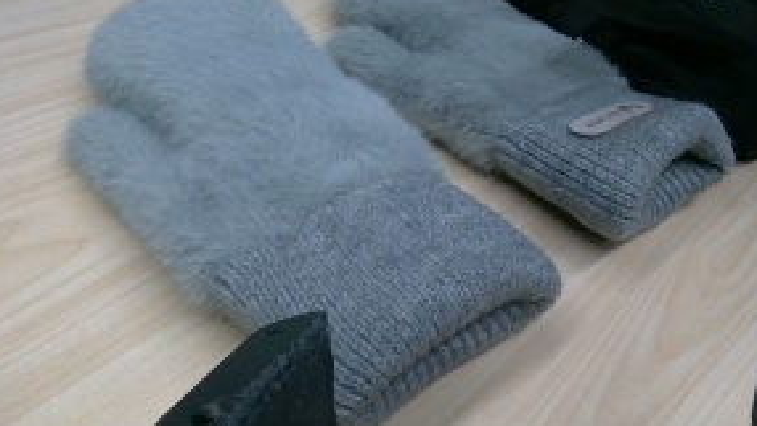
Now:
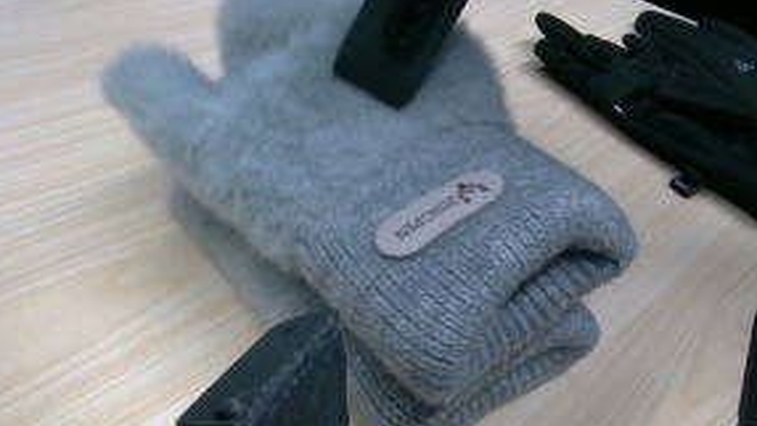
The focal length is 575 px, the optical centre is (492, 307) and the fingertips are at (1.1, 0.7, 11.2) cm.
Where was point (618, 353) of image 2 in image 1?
[582, 305]
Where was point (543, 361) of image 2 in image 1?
[499, 316]
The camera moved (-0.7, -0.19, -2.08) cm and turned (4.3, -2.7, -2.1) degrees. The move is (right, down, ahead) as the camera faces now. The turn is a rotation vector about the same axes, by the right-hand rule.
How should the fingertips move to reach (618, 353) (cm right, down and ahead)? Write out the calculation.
Same point in image 1: (582, 305)
Lens distortion: small
Without the rotation = (582, 305) rotated by (-4.3, 2.7, 2.1) degrees = (610, 352)
Shift in x = 610 - 618 = -8 px, too small to triangulate
Depth by eye ≈ 21.5 cm
Right of the camera = (x - centre x) * depth / focal length = (618 - 492) * 21.5 / 575 = 4.7 cm
Down from the camera = (y - centre y) * depth / focal length = (353 - 307) * 21.5 / 575 = 1.7 cm
From the fingertips = (right, down, depth) - fingertips = (4.7, 1.7, 21.5) - (1.1, 0.7, 11.2) = (3.6, 1.0, 10.3) cm
Would closing now pinch that exact spot? no
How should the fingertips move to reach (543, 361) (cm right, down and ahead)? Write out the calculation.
Same point in image 1: (499, 316)
Lens distortion: small
Without the rotation = (499, 316) rotated by (-4.3, 2.7, 2.1) degrees = (525, 360)
Shift in x = 525 - 543 = -18 px
Pixels from centre = 525 - 492 = 33 px
Depth = (focal length * move right - pixels from centre * move ahead) / shift = (575 * (-0.7) - 33 * (-2.08)) / (-18) = (-402.5 - (-68.64)) / (-18) = -333.86 / (-18) = 18.5 cm
Right of the camera = (x - centre x) * depth / focal length = (543 - 492) * 18.5 / 575 = 1.6 cm
Down from the camera = (y - centre y) * depth / focal length = (361 - 307) * 18.5 / 575 = 1.7 cm
From the fingertips = (right, down, depth) - fingertips = (1.6, 1.7, 18.5) - (1.1, 0.7, 11.2) = (0.5, 1.0, 7.3) cm
Would closing now pinch that exact spot? no
